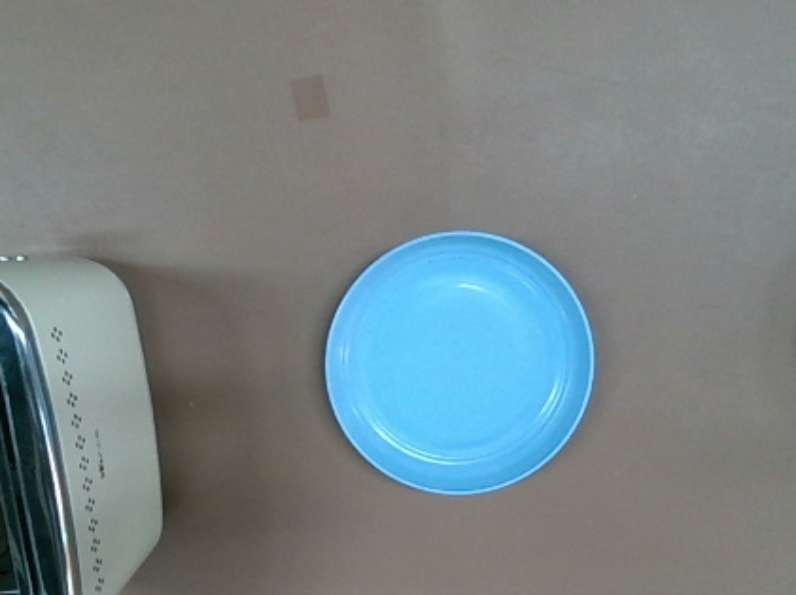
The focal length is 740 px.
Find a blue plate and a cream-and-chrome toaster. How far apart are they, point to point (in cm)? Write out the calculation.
Blue plate: pixel (460, 342), depth ≈ 55.4 cm
Cream-and-chrome toaster: pixel (6, 359), depth ≈ 39.4 cm
Difference across the image ≈ 26.8 cm
Depth difference = 55.4 - 39.4 = 16.0 cm
Straight-line distance = √(difference across the image² + depth difference²) = √(26.8² + 16.0²) = 31.2 cm
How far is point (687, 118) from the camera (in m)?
0.525
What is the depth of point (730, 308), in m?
0.549
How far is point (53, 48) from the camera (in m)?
0.536
